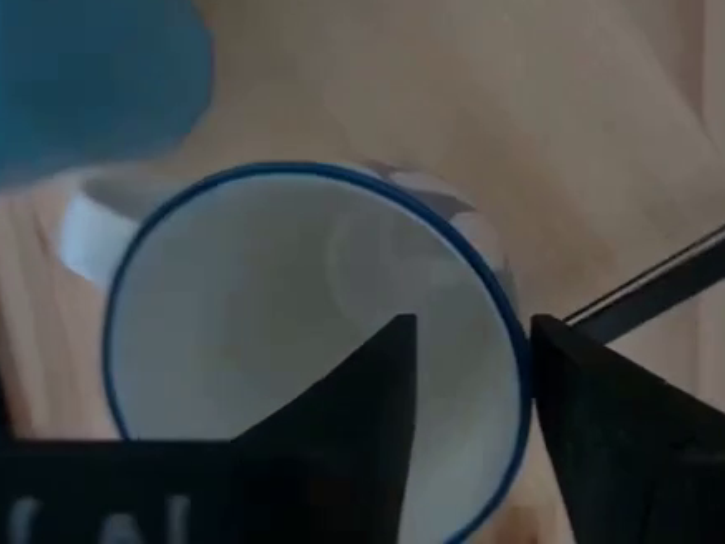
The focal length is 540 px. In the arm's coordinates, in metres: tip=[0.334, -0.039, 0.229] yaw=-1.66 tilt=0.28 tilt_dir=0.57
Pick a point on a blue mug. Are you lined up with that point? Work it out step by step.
Blue mug: at (55, 43)
Going straight down, the gripper lands at: (501, 278)
Error right in the picture ≈ -0.100 m
Error up in the picture ≈ 0.065 m
Picture right, in the arm's axes = (cos(yaw), sin(yaw)) = (cos(-1.66), sin(-1.66)) = (-0.089, -0.996)
Picture up, in the arm's axes = (-sin(yaw), cos(yaw)) = (0.996, -0.089)
Move = error right × picture right + error up × picture up = -0.100 × (-0.089, -0.996) + 0.065 × (0.996, -0.089) = (0.074, 0.094) m
New position = tip + move = (0.334, -0.039) + (0.074, 0.094) = (0.408, 0.055) m
Length of the move = √(0.074² + 0.094²) = 0.120 m
Lined up (within 0.02 m)? 0.120 ≥ 0.02, so no
